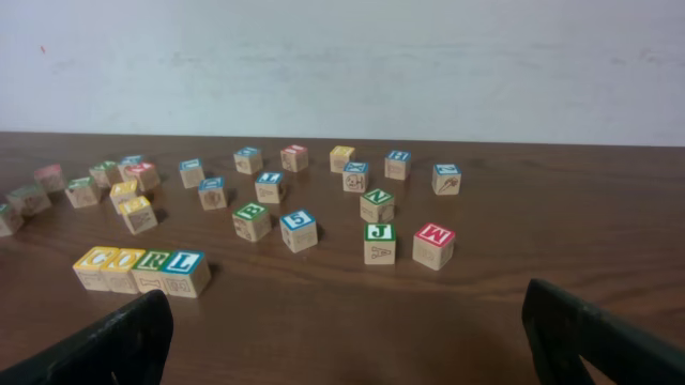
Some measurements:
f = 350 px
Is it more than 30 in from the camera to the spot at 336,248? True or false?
False.
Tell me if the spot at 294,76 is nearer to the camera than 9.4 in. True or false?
False.
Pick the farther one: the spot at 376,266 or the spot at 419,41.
The spot at 419,41.
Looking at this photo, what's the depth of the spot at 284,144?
24.1 in.
